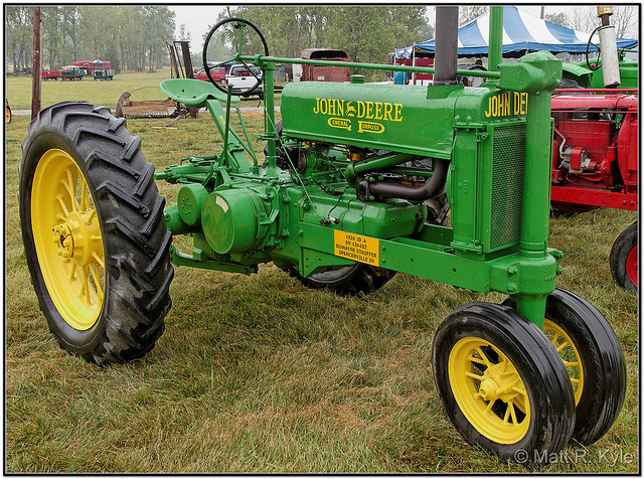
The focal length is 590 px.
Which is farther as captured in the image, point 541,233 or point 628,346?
point 628,346

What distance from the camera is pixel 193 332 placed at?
3.74 meters

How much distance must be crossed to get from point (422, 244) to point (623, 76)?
5.17 meters

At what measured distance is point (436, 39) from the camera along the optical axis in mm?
2596

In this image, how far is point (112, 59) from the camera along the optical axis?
65.3 metres

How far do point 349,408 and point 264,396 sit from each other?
0.44 meters

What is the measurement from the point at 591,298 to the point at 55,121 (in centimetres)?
371

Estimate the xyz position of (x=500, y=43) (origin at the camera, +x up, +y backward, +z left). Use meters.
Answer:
(0.89, -2.68, -0.81)

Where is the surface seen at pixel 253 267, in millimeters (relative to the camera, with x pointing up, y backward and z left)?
(-183, -3918, 457)

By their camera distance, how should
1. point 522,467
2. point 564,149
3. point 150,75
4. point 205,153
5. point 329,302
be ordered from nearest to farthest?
point 522,467
point 329,302
point 564,149
point 205,153
point 150,75

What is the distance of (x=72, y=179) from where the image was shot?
3617mm

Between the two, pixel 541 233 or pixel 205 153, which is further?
pixel 205 153

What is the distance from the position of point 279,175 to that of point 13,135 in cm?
1187

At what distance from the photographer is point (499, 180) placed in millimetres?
2541

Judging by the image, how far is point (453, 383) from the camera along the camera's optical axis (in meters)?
2.67

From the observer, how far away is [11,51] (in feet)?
190

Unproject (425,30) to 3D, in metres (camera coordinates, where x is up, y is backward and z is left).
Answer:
(20.96, -59.31, -10.35)

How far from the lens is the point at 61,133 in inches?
128

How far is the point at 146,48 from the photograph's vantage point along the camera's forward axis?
77.7 meters

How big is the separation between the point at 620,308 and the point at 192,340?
2911mm

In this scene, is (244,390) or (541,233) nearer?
(541,233)

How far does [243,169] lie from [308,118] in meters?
0.69

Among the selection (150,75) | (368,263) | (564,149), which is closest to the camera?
(368,263)
